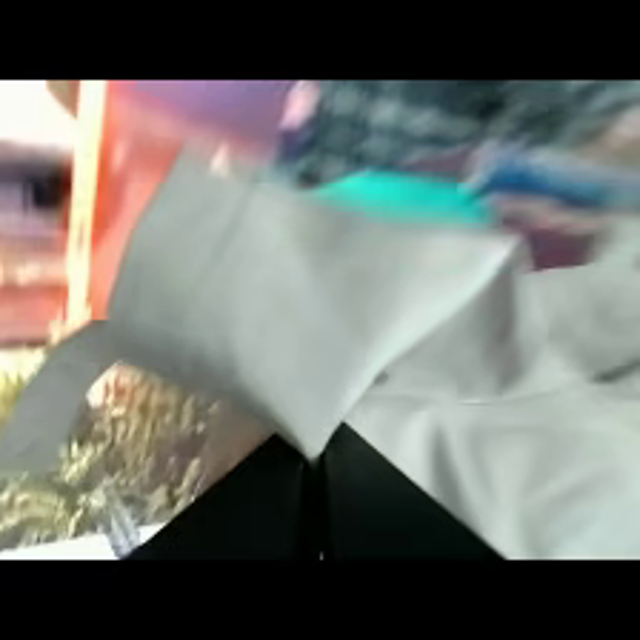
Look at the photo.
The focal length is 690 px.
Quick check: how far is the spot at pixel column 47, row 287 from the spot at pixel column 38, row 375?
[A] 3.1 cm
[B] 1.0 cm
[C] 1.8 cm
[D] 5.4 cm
A
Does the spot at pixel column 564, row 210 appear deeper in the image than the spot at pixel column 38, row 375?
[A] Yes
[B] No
A
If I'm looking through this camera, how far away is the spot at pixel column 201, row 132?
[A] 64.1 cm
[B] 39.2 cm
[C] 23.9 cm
C
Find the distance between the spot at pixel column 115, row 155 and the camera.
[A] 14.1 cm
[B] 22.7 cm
B
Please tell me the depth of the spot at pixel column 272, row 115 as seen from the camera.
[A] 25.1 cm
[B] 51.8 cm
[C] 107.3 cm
A
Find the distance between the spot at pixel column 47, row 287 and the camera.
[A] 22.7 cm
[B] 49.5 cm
A
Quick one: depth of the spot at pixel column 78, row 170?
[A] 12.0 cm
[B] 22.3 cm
B
